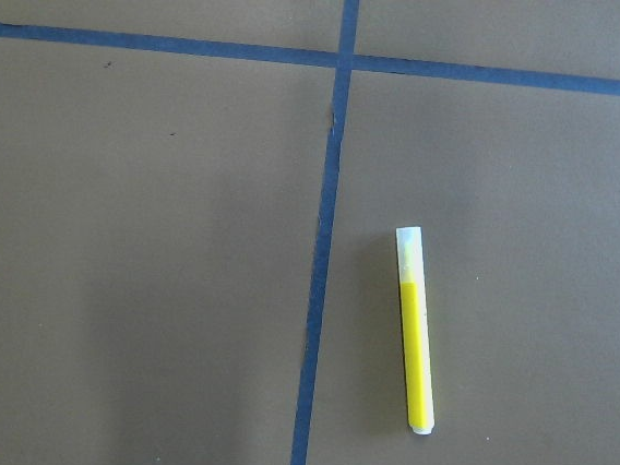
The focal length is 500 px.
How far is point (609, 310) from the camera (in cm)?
32.8
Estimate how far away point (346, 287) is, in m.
0.336
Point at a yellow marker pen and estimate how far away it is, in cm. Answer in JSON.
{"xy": [409, 248], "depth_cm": 32.6}
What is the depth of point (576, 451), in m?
0.328
